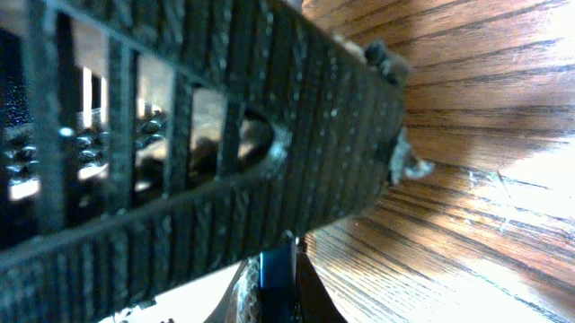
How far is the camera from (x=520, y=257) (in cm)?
7.9

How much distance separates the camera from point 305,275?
74 mm

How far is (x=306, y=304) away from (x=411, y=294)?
6.7cm

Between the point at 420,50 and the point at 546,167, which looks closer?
the point at 546,167

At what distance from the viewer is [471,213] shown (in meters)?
0.088

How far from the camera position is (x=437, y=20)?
0.294 feet

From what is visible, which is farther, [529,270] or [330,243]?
[330,243]

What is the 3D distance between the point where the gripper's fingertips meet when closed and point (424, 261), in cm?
5.0

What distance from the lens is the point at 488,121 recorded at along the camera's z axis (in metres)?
0.082

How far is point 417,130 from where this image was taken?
99 mm

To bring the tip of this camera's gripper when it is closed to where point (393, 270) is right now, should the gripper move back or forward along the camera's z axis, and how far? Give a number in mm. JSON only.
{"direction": "forward", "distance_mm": 19}

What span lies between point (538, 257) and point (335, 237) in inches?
3.03

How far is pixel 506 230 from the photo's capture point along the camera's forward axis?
0.266ft

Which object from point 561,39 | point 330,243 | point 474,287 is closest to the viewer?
point 561,39

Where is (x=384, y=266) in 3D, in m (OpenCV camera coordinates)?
(0.040, 0.043, 0.117)

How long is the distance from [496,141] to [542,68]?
20 mm

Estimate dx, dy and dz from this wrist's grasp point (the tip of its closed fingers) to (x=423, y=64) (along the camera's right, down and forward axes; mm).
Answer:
(46, -66, 0)

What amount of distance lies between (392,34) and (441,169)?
0.050 meters

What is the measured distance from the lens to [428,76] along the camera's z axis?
0.308 feet

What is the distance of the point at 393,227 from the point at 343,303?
0.053 m

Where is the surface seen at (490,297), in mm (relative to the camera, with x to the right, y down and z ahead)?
(62, 41, 86)

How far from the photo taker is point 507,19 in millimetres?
75

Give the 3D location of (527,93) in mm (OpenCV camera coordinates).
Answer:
(62, -17, 74)

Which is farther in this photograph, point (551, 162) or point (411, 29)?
point (411, 29)

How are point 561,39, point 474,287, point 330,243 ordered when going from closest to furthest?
point 561,39 < point 474,287 < point 330,243
